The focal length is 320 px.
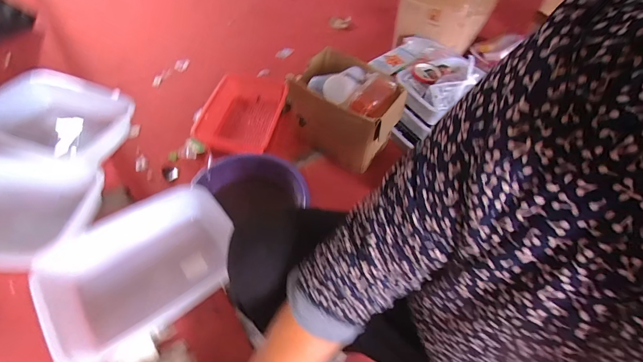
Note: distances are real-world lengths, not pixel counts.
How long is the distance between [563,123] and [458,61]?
1.01 metres

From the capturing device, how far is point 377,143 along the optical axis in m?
0.90

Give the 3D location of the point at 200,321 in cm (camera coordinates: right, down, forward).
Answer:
(-20.8, 24.2, 54.3)

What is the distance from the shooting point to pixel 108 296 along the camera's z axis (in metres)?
0.54

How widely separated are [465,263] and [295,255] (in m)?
0.18

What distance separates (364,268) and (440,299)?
0.06m

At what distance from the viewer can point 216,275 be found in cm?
53.7

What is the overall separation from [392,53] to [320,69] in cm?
33.0

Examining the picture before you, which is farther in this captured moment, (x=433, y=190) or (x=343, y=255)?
(x=343, y=255)

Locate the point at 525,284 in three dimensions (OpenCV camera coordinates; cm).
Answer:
(12.1, 6.1, 18.7)

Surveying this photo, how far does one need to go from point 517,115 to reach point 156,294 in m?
0.62

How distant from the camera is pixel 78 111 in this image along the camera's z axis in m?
0.79

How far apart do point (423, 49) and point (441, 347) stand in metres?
1.19

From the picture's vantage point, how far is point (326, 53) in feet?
3.29

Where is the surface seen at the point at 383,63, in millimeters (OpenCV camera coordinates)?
(226, -430, 1154)

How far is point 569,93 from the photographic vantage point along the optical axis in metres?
0.15

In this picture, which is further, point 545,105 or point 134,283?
point 134,283

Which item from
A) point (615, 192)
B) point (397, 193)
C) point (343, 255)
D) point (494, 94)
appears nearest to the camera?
point (615, 192)

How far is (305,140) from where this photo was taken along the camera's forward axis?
1.03 meters

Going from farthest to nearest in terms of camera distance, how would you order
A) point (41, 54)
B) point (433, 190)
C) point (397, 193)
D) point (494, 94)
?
point (41, 54) > point (397, 193) > point (433, 190) > point (494, 94)

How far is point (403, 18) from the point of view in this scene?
1.28m

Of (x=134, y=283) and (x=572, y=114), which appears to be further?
(x=134, y=283)

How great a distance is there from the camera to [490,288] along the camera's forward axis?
0.21 m
